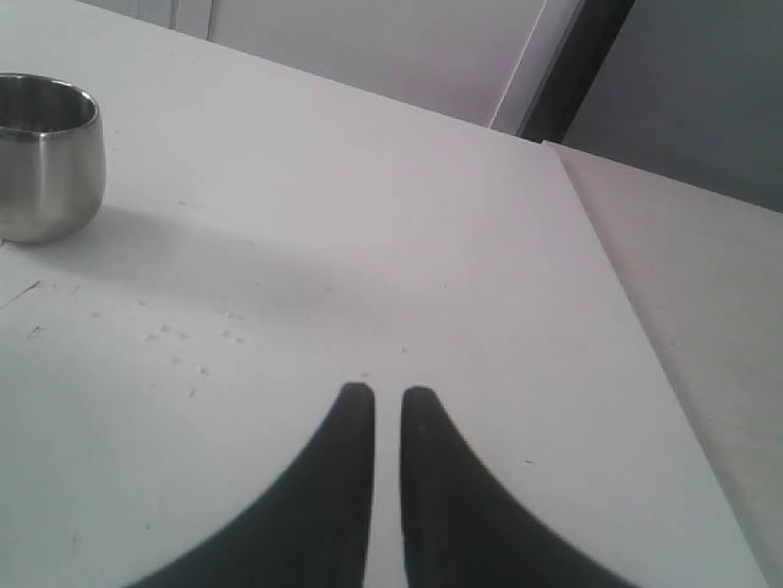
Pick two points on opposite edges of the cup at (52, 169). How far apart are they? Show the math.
Real size ≈ 9.5 cm
Endpoints: (52, 79), (52, 239)
Apparent size = 239 - 79 = 160 px
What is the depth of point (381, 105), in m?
0.725
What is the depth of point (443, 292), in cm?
45.4
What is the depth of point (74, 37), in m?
0.644
